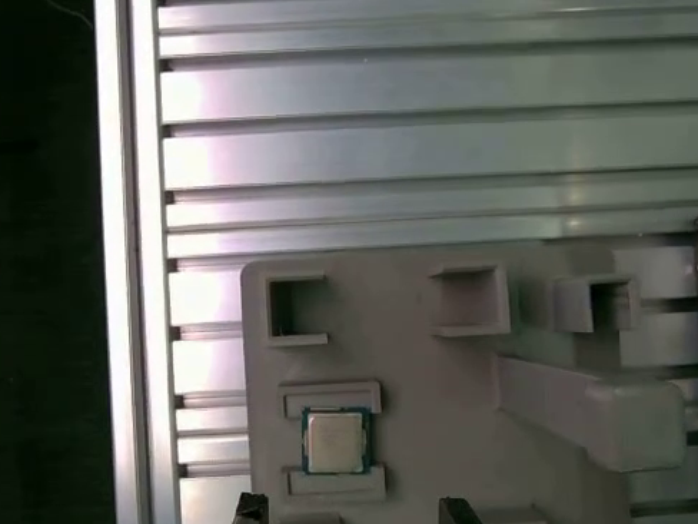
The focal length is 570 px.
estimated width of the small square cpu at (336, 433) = 3.7 centimetres
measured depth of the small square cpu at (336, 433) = 31.0 centimetres
